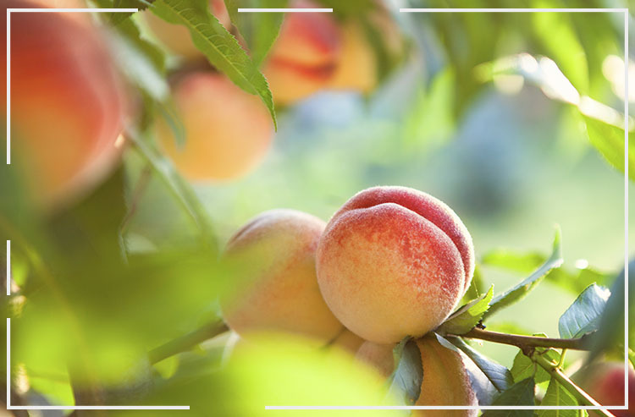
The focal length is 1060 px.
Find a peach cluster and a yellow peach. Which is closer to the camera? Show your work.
Peach cluster: pixel (358, 281), depth ~ 48.1 cm
Yellow peach: pixel (277, 277), depth ~ 53.4 cm
Compare the depths: 48.1 < 53.4
Closer to the camera: peach cluster
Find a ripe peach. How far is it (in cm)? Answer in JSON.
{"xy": [394, 263], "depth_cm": 48.0}
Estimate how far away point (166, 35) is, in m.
0.691
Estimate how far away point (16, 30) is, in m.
0.393
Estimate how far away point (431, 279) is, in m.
0.480
